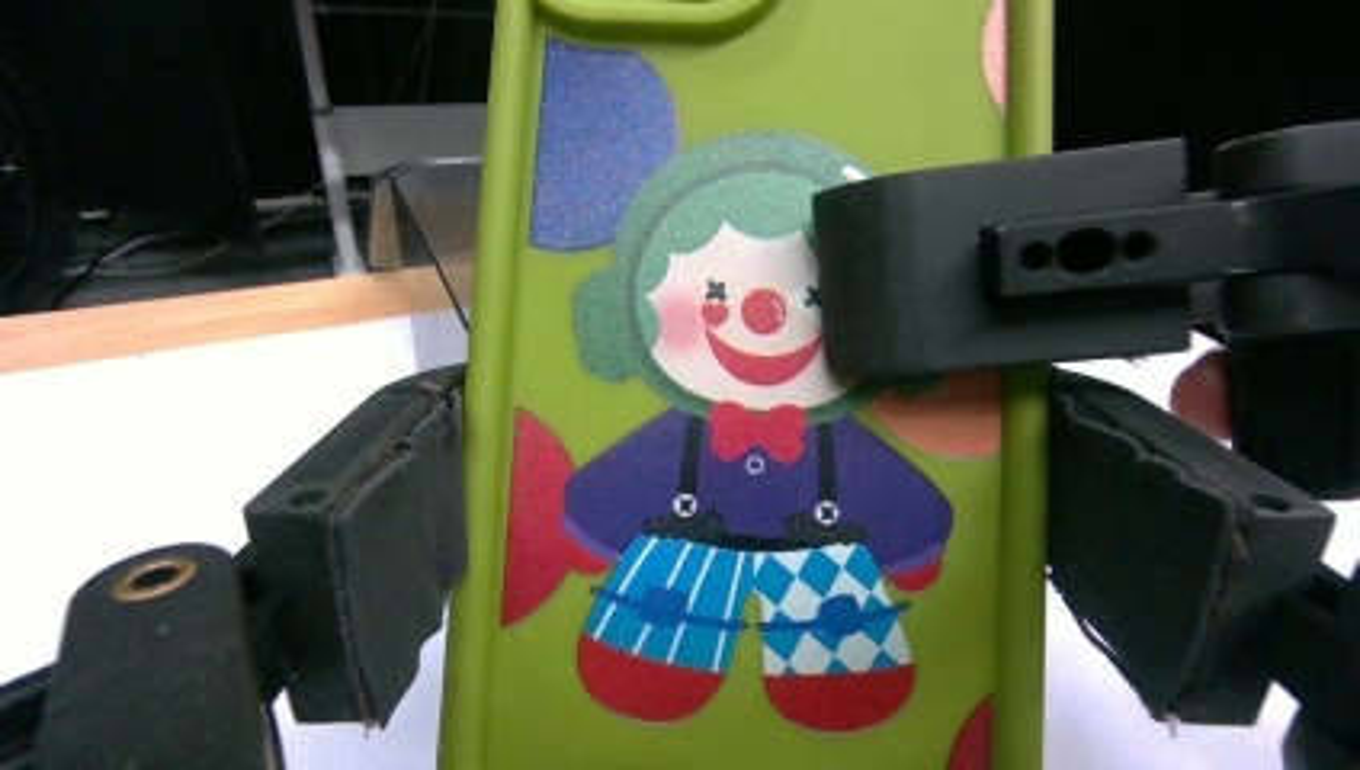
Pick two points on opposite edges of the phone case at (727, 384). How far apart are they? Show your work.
Physical size ≈ 6.8 cm
Endpoints: (470, 382), (1041, 387)
Size in the image = √((1041 − 470)² + (387 − 382)²) = 571 px
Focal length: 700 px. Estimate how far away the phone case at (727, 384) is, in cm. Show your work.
Distance from the camera = focal length × physical size / size in the image = 700 × 6.8 / 571 = 8.3 cm
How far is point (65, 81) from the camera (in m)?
1.376
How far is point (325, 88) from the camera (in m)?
1.411
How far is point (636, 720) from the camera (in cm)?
8.2
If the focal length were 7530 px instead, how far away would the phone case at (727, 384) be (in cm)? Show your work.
Distance from the camera = focal length × physical size / size in the image = 7530 × 6.8 / 571 = 89.7 cm
